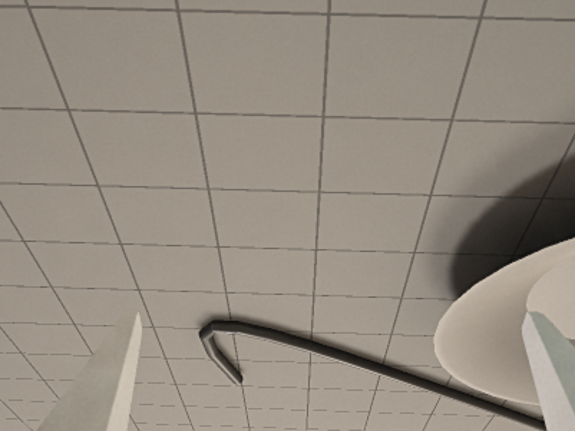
nearest pick (the spot at pixel (506,371), the spot at pixel (512,56)): the spot at pixel (512,56)
the spot at pixel (340,297) range from camera: 9.8 in
the spot at pixel (283,125) distance from viewpoint: 6.9 in
